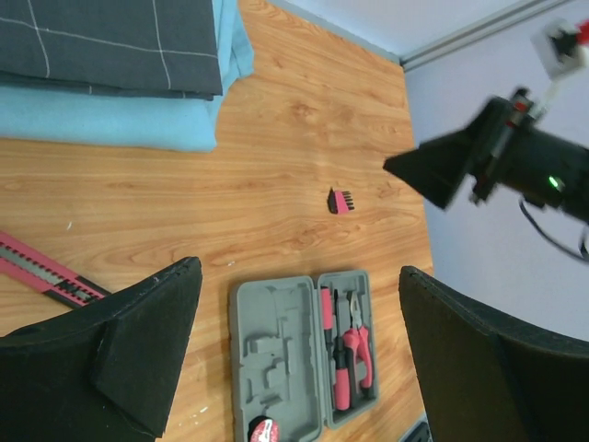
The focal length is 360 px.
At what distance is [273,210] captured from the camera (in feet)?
1.526

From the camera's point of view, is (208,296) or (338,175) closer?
(208,296)

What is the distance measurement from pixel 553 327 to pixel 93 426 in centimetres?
84.6

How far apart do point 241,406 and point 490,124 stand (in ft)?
1.162

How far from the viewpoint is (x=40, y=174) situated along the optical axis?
0.285 metres

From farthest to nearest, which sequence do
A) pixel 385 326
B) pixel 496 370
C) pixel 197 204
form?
pixel 385 326
pixel 197 204
pixel 496 370

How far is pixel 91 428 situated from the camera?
0.077m

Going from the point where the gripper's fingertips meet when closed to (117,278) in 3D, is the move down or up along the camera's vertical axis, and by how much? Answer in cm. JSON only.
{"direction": "down", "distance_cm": 3.0}

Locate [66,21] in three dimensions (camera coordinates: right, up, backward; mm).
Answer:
(-175, 152, -266)

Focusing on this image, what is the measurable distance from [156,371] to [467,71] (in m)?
0.852

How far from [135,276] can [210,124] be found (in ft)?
0.558

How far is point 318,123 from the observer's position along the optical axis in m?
0.555

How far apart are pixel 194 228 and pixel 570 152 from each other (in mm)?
350

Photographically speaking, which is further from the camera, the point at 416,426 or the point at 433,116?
the point at 433,116

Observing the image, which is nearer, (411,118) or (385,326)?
(385,326)

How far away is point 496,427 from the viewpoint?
2.89 inches

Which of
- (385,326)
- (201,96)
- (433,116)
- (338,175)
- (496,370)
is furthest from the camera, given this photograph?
(433,116)

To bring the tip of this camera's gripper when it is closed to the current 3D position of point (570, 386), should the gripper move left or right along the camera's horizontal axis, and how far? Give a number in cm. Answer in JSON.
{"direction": "right", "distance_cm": 4.1}

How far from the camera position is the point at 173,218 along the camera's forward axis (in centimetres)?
36.5

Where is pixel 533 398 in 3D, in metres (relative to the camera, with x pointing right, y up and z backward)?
(0.040, -0.030, -0.062)

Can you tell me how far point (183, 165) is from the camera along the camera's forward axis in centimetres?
37.9

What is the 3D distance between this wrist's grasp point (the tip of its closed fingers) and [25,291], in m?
0.243

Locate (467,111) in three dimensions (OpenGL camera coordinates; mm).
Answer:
(360, 242, -770)

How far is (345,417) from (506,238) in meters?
0.508

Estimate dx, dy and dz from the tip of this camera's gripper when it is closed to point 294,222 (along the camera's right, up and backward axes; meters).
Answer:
(-0.008, 0.021, -0.341)

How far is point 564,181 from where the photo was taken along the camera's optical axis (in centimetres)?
28.9

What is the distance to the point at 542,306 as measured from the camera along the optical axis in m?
0.712
